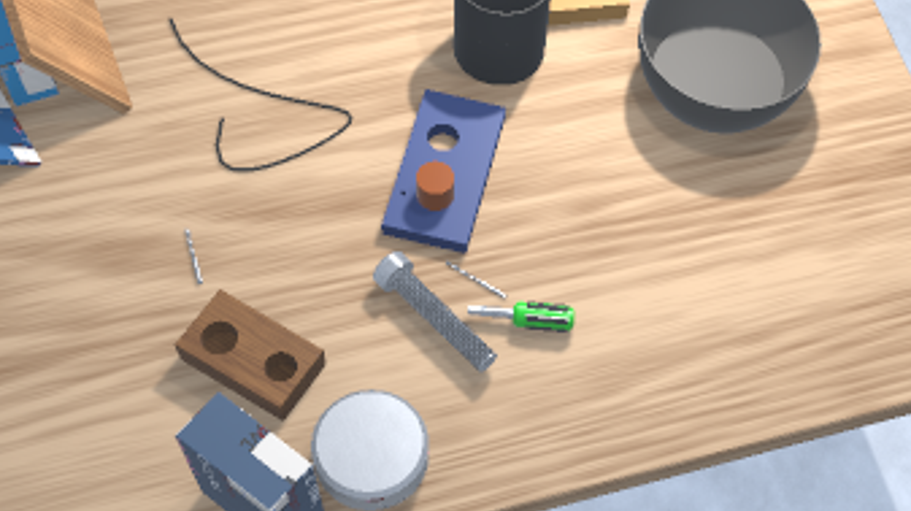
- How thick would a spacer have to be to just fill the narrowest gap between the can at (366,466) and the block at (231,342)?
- About 1.2 in
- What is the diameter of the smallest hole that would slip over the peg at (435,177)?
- About 1.2 in
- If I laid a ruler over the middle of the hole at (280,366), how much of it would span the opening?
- About 1.0 in
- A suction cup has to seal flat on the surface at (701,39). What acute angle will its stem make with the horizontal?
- About 89°
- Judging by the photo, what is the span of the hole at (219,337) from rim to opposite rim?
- About 1.1 in
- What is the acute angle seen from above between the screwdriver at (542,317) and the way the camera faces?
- About 86°
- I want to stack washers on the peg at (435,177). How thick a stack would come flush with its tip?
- About 1.0 in
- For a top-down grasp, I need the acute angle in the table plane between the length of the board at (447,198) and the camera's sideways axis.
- About 76°
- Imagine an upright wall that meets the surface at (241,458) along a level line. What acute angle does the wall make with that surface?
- About 90°
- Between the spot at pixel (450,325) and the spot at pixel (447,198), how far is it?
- About 4.3 in
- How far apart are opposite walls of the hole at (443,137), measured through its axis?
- About 1.0 in
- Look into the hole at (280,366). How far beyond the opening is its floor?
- About 0.9 in
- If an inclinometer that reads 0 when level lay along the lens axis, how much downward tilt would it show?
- About 61°
